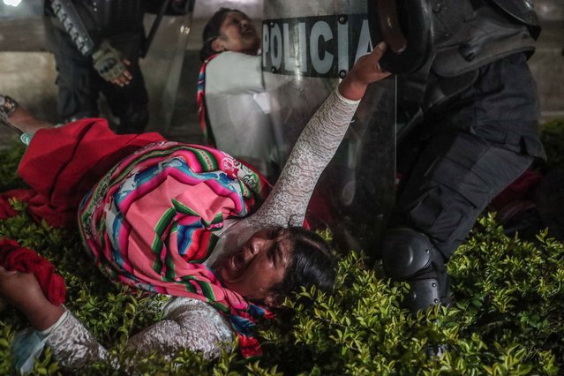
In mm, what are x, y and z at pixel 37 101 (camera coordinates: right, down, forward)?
(-1787, -629, 4227)

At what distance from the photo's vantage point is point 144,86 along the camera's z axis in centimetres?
410

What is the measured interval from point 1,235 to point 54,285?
1.02 metres

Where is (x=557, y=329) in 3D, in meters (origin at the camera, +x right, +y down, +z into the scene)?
(0.98, 0.51, 2.06)

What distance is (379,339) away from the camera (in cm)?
176

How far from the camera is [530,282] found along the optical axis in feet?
7.21

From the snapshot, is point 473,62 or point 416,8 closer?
point 416,8

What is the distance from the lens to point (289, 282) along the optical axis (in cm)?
211

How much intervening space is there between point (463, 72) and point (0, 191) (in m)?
2.70

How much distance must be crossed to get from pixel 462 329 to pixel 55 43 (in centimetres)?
320

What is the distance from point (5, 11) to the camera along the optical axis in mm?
3889

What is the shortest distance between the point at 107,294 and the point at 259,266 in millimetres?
613

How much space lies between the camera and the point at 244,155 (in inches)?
124

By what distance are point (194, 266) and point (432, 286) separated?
2.83ft

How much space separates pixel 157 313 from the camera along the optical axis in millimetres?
2086

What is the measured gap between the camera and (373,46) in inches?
81.3

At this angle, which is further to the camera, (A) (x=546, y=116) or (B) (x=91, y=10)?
(A) (x=546, y=116)

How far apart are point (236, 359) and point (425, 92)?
1.28 m

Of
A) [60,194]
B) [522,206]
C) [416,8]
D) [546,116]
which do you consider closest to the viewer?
[416,8]

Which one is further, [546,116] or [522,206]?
[546,116]

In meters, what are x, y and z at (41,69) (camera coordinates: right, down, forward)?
(-1.74, -0.86, 4.18)

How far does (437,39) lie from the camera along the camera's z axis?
1.81 m

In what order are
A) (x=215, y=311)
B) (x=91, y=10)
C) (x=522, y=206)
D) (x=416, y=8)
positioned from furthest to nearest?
1. (x=91, y=10)
2. (x=522, y=206)
3. (x=215, y=311)
4. (x=416, y=8)
